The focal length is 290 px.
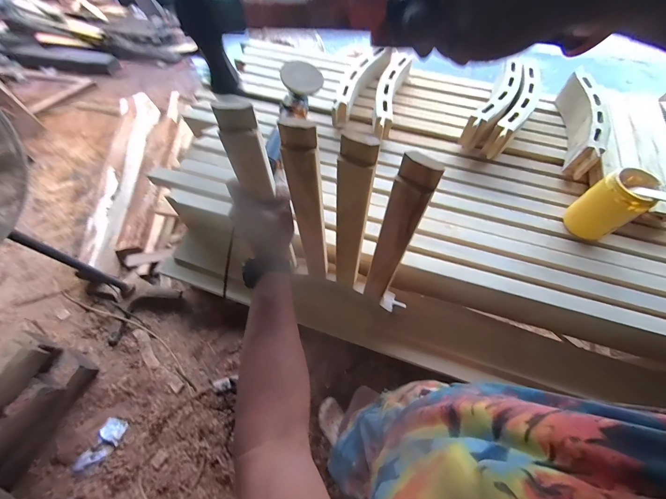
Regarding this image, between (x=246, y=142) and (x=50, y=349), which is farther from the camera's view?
(x=50, y=349)

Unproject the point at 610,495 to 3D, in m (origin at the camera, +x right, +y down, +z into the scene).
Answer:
(0.162, 0.143, 0.168)

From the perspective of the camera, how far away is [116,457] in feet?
3.99

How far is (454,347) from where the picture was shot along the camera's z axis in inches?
25.51

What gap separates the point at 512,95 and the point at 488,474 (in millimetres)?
837

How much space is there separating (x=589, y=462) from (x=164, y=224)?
1886 millimetres

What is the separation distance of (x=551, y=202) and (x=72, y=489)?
1981 millimetres

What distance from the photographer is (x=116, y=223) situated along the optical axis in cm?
158.2

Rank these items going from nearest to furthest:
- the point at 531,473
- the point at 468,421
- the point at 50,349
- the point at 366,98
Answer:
the point at 531,473, the point at 468,421, the point at 366,98, the point at 50,349

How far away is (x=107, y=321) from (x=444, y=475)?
1.77 meters

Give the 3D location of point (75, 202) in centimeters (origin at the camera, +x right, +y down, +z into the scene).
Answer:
(-160.3, -29.0, 179.9)

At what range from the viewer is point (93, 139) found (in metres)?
2.04

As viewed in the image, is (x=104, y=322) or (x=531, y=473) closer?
(x=531, y=473)

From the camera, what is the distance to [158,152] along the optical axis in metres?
1.86

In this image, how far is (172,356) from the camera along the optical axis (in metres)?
1.40

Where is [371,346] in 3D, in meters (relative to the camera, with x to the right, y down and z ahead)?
(0.089, 0.226, 0.673)

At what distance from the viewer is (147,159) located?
185.5 centimetres

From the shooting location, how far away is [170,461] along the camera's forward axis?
3.938 ft

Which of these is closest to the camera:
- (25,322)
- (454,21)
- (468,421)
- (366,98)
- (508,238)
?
(454,21)

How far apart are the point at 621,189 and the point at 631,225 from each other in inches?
7.62

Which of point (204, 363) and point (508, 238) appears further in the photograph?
point (204, 363)

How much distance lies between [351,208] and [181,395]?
1.38 meters

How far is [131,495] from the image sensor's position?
1.14m
